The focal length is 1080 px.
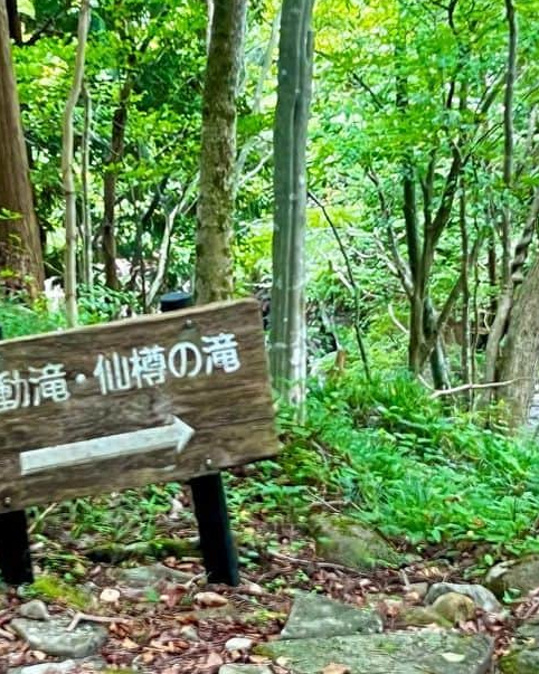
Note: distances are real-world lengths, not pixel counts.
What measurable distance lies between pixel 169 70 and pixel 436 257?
5.05 meters

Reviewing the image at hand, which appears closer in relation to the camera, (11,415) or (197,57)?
(11,415)

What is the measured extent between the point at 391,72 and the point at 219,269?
419 cm

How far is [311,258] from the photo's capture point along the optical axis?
17.7m

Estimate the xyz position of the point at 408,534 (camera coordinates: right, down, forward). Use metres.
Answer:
(0.74, 1.05, 5.73)

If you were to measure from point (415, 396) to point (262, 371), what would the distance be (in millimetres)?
3276

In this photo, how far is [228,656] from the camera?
448 centimetres

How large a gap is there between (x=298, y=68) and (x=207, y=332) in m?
2.92

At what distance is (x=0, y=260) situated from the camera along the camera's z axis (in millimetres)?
9724

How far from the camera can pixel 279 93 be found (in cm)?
709

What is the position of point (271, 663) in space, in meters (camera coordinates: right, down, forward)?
(0.01, 1.35, 4.44)

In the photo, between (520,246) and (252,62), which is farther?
(252,62)

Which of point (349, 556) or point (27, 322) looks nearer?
point (349, 556)

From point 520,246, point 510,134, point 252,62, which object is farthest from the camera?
point 252,62

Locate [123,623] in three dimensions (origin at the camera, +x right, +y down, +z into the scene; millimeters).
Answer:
(-635, 1246, 4656)

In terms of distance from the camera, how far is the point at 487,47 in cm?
1113

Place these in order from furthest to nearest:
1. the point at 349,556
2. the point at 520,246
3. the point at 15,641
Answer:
the point at 520,246 → the point at 349,556 → the point at 15,641

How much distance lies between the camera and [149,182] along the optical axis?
49.1ft

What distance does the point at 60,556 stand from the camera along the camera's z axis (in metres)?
5.15

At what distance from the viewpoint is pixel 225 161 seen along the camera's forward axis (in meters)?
8.73

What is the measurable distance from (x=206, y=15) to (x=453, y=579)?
9.27 meters

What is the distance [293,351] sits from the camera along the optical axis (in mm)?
7273

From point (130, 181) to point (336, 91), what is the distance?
3055 millimetres
